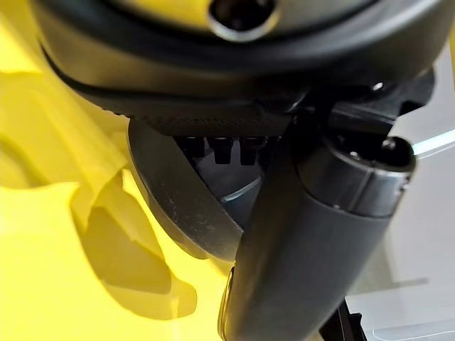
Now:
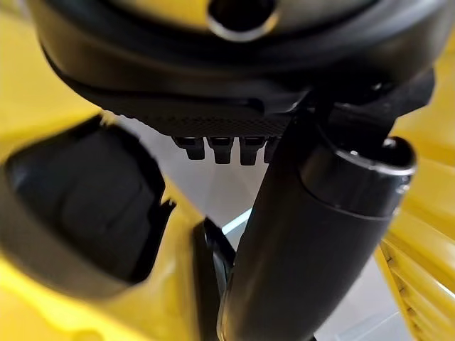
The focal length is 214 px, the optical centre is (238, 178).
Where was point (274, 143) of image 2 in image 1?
on the gripper
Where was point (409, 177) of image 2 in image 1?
on the gripper
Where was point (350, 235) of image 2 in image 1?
on the gripper
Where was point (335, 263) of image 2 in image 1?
on the gripper
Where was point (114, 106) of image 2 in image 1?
on the gripper
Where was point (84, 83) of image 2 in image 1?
on the gripper
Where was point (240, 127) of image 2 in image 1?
on the gripper
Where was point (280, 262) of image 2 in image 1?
on the gripper
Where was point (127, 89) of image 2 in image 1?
on the gripper
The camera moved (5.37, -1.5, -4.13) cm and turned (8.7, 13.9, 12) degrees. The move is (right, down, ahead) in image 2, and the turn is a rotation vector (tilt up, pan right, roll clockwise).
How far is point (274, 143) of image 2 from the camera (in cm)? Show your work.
Match in image 1: it moves with the camera, so can't triangulate
Depth by eye ≈ 8.4 cm
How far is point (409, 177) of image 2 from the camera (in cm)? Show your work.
Match in image 1: it moves with the camera, so can't triangulate
Depth by eye ≈ 5.9 cm
